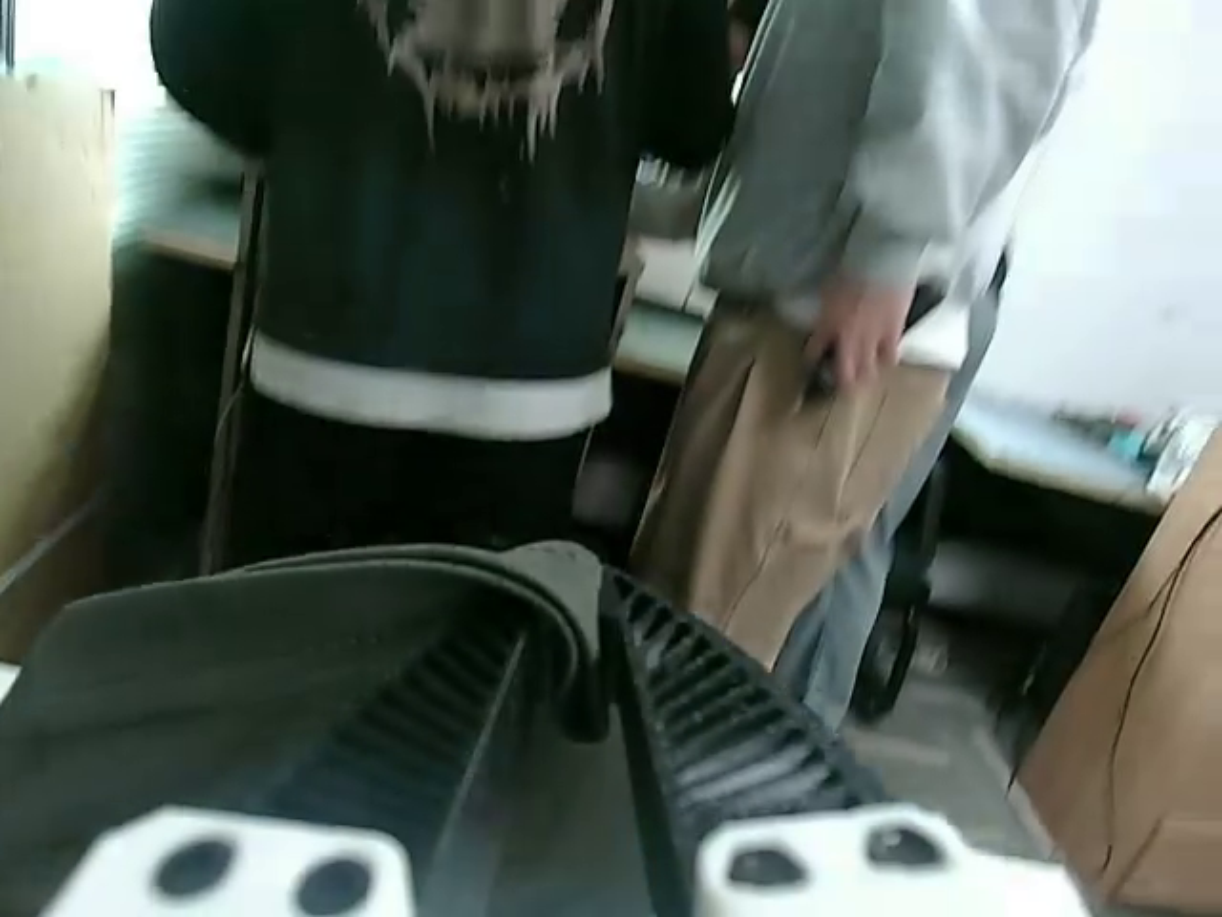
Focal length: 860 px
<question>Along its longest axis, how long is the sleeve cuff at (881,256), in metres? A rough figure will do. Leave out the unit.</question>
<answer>0.07</answer>
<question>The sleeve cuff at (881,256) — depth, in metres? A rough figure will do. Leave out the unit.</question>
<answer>0.81</answer>
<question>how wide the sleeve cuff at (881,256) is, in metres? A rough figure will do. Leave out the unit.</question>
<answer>0.05</answer>
